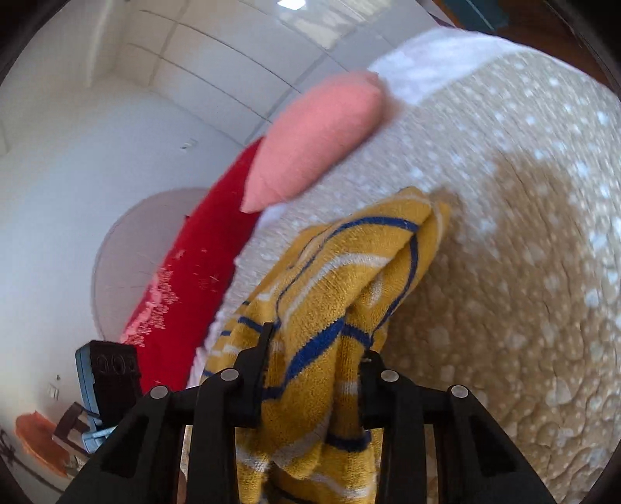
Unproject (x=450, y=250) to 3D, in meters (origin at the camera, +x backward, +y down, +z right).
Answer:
(-0.173, -0.014, 0.120)

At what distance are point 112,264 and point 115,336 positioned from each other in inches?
17.90

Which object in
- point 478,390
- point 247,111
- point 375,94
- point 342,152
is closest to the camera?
point 478,390

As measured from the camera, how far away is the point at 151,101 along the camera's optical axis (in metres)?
1.559

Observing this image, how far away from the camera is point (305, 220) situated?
0.445 meters

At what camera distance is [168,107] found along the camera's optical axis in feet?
5.508

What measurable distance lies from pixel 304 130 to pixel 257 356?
40.8 centimetres

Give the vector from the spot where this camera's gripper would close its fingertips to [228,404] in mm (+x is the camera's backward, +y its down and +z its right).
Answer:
(62, 9, -27)

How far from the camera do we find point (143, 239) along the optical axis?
52.29 inches

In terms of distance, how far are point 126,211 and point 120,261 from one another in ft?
1.226

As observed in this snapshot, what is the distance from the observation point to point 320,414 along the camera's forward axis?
0.247ft

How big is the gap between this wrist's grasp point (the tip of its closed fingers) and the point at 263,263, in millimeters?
400

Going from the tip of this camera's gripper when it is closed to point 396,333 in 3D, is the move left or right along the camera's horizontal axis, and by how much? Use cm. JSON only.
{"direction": "right", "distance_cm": 7.2}

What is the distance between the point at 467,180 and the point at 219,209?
717mm

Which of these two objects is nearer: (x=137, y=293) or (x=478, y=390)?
(x=478, y=390)

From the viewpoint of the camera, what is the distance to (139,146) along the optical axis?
1.443m

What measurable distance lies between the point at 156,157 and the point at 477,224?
2.136 meters

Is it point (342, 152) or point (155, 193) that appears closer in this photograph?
point (342, 152)

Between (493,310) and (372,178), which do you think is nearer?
(493,310)

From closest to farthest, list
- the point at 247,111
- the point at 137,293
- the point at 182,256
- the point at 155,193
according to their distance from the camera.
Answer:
the point at 182,256 → the point at 137,293 → the point at 155,193 → the point at 247,111

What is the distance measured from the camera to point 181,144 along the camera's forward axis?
171.3 centimetres

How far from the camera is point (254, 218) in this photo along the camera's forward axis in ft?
2.617

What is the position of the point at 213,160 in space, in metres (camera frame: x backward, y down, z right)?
(-1.904, -0.974, -0.846)

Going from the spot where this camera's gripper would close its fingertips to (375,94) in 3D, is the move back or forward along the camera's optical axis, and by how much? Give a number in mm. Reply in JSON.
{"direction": "forward", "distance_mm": 158}

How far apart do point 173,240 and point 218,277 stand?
108.1cm

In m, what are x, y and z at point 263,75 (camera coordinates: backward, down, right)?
(-1.462, -1.574, -0.347)

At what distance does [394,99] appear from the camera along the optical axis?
425mm
